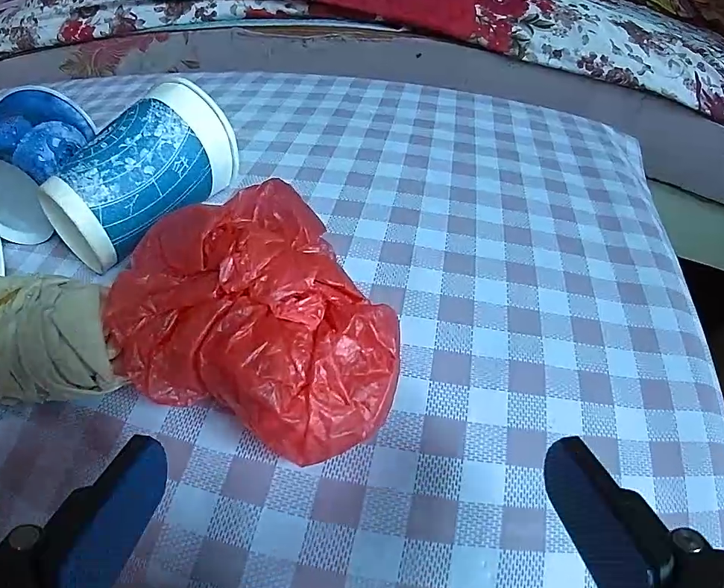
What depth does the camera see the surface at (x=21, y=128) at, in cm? Roughly 17.1 cm.
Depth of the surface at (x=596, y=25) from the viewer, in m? It's roughly 0.363 m from the lens.
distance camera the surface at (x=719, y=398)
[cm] It's 15.4 cm away.
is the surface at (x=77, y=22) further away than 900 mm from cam no
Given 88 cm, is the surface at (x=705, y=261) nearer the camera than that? yes
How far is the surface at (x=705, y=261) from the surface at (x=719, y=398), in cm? They're about 47.1 cm apart.
